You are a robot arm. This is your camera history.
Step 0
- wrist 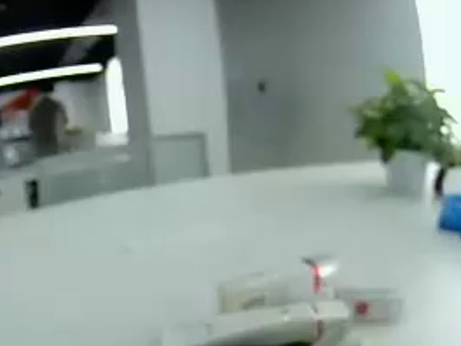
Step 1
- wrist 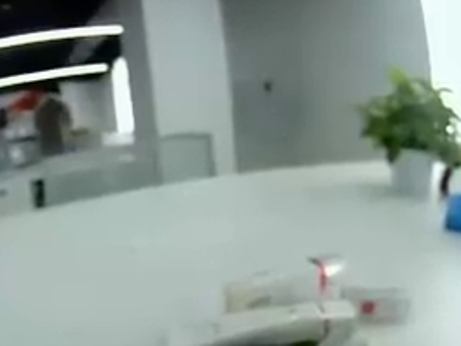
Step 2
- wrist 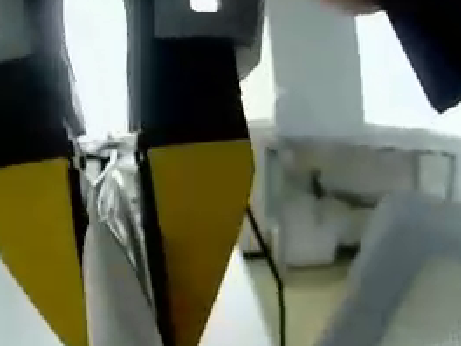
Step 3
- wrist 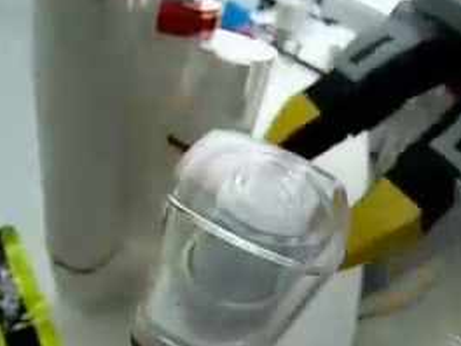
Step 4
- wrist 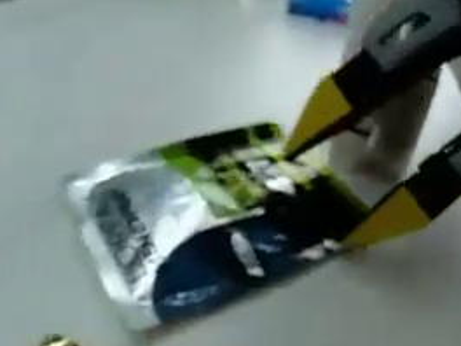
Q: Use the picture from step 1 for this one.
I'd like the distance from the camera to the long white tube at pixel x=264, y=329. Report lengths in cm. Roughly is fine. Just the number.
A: 32
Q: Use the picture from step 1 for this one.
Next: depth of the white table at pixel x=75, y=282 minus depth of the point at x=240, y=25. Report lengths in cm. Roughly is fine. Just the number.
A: -302
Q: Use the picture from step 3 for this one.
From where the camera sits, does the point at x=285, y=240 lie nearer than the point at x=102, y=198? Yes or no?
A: yes
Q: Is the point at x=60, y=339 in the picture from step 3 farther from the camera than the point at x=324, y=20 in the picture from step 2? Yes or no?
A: no
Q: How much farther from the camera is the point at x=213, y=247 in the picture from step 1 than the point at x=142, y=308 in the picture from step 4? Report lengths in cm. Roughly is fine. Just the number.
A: 48
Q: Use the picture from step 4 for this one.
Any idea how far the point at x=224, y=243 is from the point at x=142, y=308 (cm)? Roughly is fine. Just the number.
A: 5
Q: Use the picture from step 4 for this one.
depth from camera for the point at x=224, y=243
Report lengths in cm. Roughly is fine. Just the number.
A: 18
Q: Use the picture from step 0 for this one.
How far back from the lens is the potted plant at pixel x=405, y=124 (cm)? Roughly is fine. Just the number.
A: 100
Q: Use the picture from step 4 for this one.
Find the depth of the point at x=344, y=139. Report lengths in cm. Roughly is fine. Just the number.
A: 24
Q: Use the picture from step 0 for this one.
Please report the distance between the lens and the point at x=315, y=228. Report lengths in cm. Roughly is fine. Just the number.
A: 71
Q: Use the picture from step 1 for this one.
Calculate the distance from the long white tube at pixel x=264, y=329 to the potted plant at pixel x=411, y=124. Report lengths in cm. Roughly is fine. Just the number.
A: 88
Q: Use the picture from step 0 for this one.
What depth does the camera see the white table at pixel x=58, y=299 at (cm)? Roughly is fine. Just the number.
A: 43
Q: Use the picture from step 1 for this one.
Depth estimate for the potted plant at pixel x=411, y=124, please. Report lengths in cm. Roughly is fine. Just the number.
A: 99
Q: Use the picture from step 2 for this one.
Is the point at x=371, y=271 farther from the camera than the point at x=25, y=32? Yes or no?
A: yes
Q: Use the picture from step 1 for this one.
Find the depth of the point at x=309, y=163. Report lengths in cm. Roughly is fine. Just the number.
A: 316
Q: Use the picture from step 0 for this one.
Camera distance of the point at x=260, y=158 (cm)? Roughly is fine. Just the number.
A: 353
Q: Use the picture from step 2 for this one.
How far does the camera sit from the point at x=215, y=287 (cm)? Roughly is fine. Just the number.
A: 7
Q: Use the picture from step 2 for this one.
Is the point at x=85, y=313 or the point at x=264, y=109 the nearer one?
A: point at x=85, y=313
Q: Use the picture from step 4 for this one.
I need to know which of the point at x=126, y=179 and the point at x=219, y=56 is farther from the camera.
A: point at x=219, y=56
